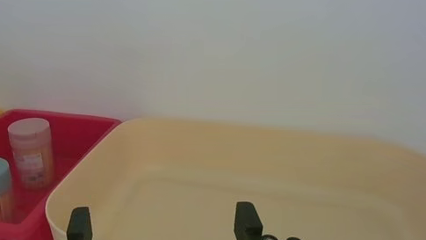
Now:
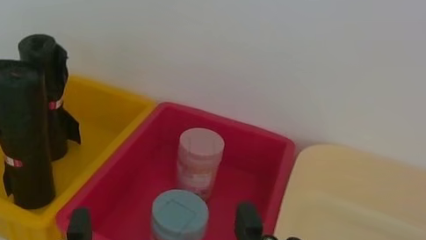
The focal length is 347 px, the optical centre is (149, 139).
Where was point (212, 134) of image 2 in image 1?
[38, 120]
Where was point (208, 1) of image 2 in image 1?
[25, 12]
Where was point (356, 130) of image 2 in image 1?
[166, 101]
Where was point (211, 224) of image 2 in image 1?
hidden
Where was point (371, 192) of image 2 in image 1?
[193, 153]
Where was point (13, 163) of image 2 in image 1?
out of view
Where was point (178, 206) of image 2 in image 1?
out of view
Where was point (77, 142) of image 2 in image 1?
out of view
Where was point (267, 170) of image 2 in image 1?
hidden
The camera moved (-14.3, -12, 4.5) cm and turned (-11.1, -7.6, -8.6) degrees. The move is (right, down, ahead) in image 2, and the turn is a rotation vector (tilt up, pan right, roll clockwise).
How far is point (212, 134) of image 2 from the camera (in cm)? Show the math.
Same point in image 1: (38, 120)
Lens distortion: small
Corrected for the turn = (38, 120) rotated by (11.1, 7.6, 8.6) degrees = (93, 40)
Shift in x = 93 - 212 = -119 px
Pixels from centre = 93 - 149 = -56 px
Depth = (focal length * move right - pixels from centre * move ahead) / shift = (347 * (-14.3) - (-56) * 4.5) / (-119) = (-4962.1 - (-252)) / (-119) = -4710.1 / (-119) = 39.6 cm
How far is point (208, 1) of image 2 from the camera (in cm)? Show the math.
Same point in image 1: (25, 12)
Lens distortion: small
Corrected for the turn = (25, 12) rotated by (11.1, 7.6, 8.6) degrees = (92, -80)
Shift in x = 92 - 208 = -116 px
Pixels from centre = 92 - 149 = -57 px
Depth = (focal length * move right - pixels from centre * move ahead) / shift = (347 * (-14.3) - (-57) * 4.5) / (-116) = (-4962.1 - (-256.5)) / (-116) = -4705.6 / (-116) = 40.6 cm
